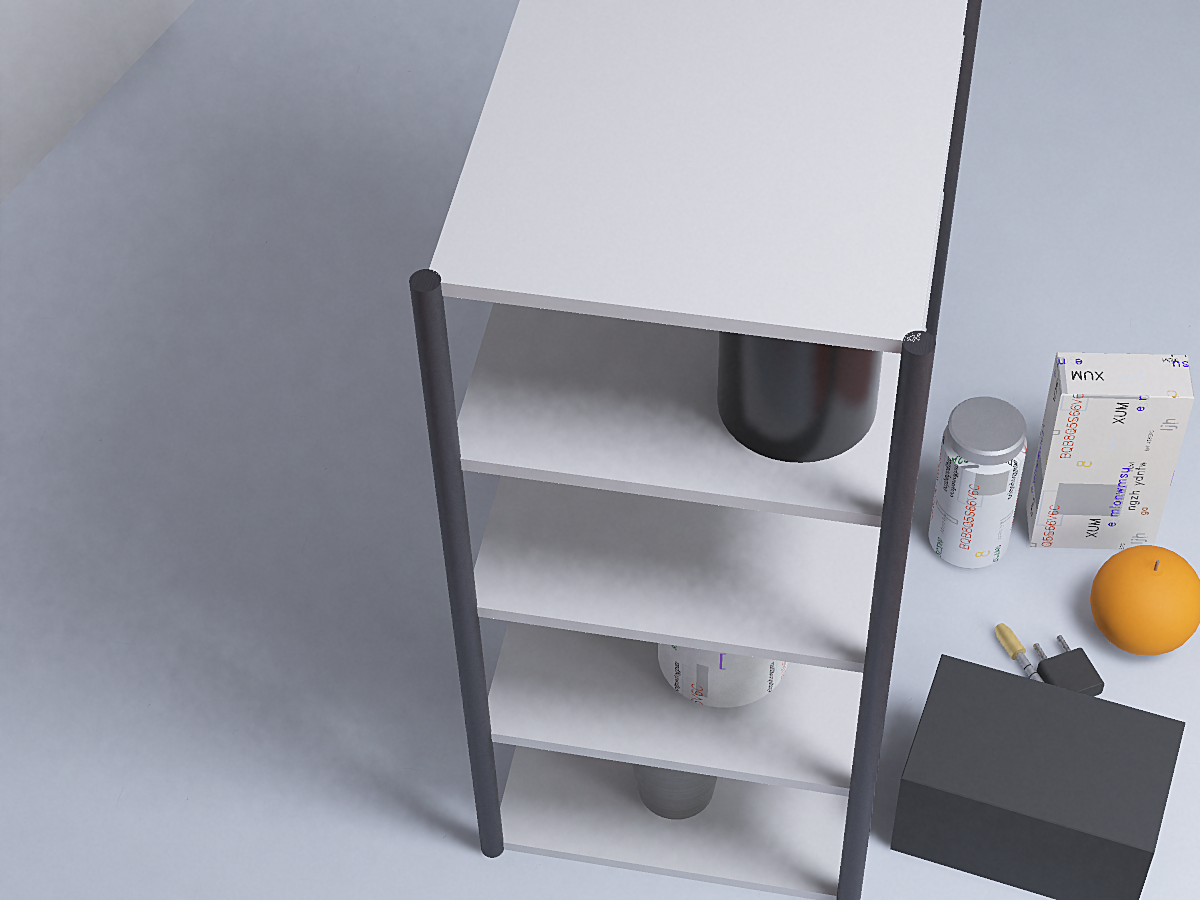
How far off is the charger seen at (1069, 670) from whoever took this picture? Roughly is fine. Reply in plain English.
From the lens, the charger seen at (1069, 670) is about 1.6 meters away.

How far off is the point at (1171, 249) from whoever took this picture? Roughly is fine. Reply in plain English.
From the lens, the point at (1171, 249) is about 1.9 meters away.

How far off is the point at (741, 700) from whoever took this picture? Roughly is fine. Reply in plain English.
From the lens, the point at (741, 700) is about 1.4 meters away.

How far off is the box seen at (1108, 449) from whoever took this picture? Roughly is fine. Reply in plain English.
From the lens, the box seen at (1108, 449) is about 1.6 meters away.

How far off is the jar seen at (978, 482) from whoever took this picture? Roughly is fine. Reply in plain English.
From the lens, the jar seen at (978, 482) is about 1.6 meters away.

